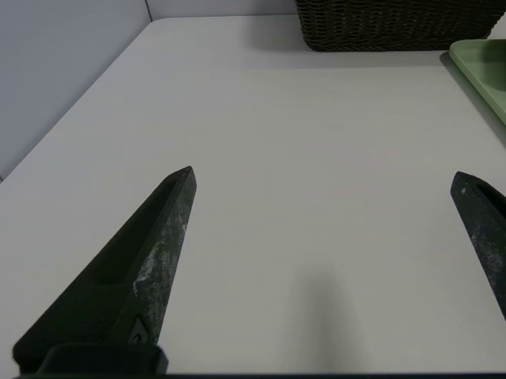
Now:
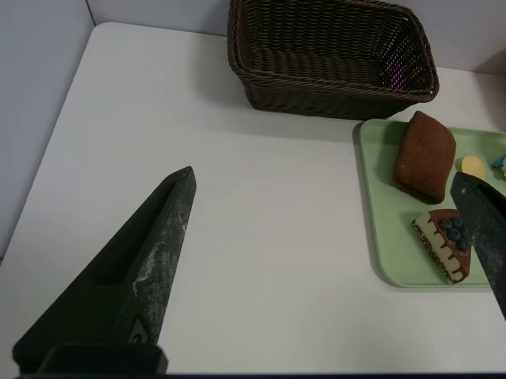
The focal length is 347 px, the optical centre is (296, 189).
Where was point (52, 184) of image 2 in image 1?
[83, 117]
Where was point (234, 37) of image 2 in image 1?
out of view
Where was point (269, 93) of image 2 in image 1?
[330, 12]
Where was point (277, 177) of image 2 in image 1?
[353, 95]
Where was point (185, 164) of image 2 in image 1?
[237, 93]
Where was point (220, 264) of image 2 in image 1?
[286, 173]
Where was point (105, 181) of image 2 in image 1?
[142, 112]
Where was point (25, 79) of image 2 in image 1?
[69, 14]
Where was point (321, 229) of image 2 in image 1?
[428, 135]
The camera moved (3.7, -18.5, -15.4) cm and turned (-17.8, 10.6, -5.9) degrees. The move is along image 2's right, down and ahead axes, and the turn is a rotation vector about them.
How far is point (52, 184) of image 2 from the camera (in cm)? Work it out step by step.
In image 1: (83, 117)
Lens distortion: small
Without the rotation = (83, 117) rotated by (17.8, -10.6, 5.9) degrees = (-44, -66)
Disparity in y = -66 − 184 = -250 px
Pixels from centre = -66 − 189 = -255 px
Depth = (focal length × move down − pixels from centre × move ahead) / disparity = (347 × (-18.5) − (-255) × (-15.4)) / (-250) = (-6419.5 − 3927) / (-250) = -10346.5 / (-250) = 41.4 cm
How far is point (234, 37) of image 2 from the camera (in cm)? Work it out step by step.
In image 1: out of view, so can't triangulate
Depth by eye ≈ 44.4 cm
